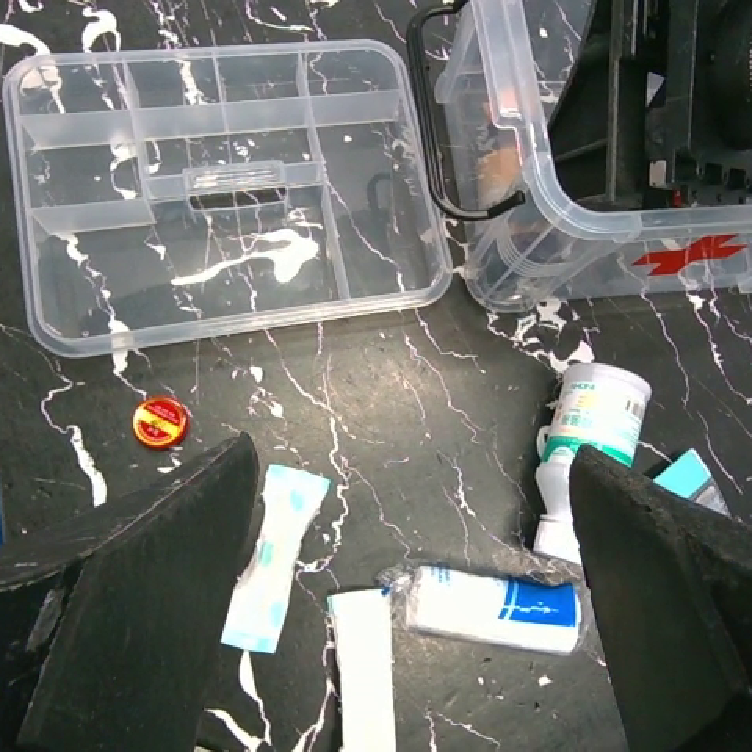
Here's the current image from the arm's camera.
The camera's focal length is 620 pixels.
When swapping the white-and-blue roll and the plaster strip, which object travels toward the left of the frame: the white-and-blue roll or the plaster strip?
The white-and-blue roll.
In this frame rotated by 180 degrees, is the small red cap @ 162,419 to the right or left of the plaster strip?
Right.
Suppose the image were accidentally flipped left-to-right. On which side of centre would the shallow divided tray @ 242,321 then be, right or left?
Right.
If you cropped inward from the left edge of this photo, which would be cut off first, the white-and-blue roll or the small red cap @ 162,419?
The small red cap.
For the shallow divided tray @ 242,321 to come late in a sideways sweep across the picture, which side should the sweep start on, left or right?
Right.
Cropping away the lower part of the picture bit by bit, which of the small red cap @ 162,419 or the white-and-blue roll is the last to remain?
The small red cap.
